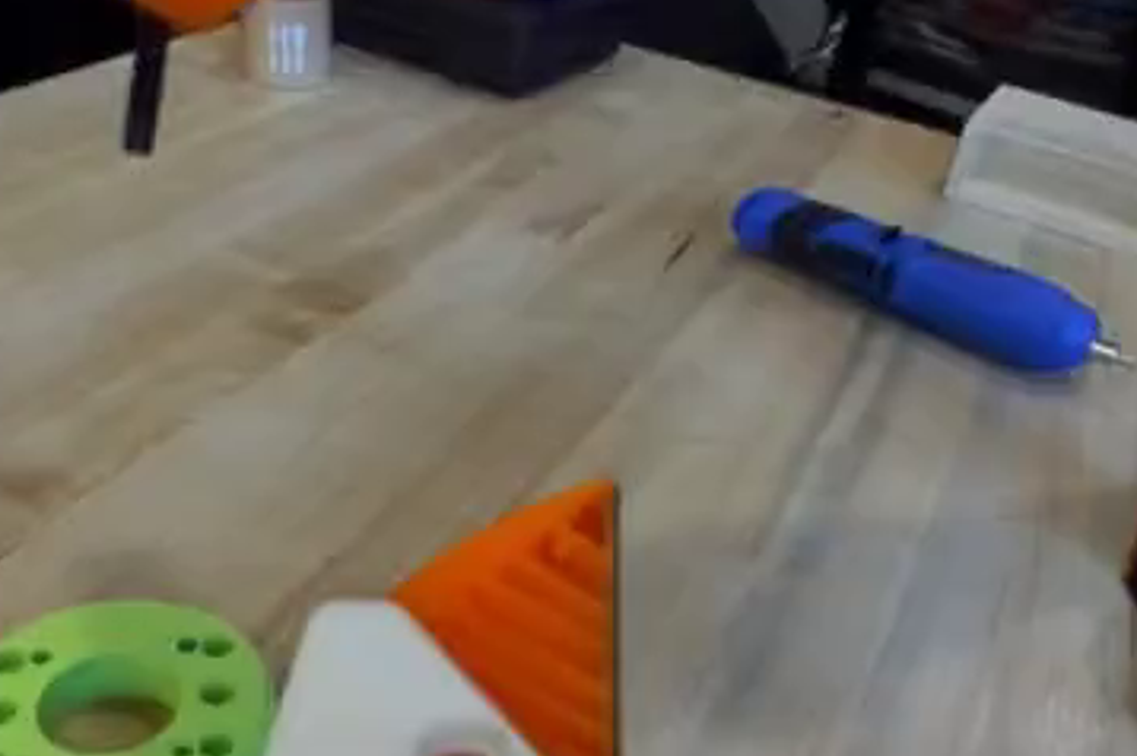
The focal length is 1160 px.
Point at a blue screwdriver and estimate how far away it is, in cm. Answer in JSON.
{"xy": [976, 303], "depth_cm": 57.9}
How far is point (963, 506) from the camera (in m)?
0.489
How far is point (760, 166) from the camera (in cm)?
77.1
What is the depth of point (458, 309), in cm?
56.1
